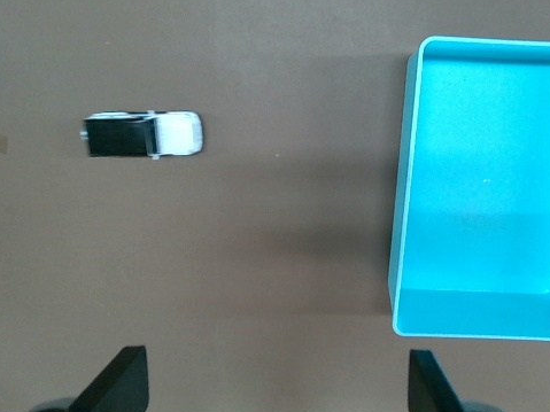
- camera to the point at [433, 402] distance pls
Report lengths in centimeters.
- Roughly 11.5 centimeters.
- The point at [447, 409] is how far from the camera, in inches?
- 4.4 inches or so.
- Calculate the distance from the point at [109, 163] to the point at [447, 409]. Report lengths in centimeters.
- Around 53.9 centimeters.
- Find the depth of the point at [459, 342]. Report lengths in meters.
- Looks like 0.597 meters.
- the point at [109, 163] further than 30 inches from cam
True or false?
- false
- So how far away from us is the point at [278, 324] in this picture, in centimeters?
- Depth: 61.5 centimeters.
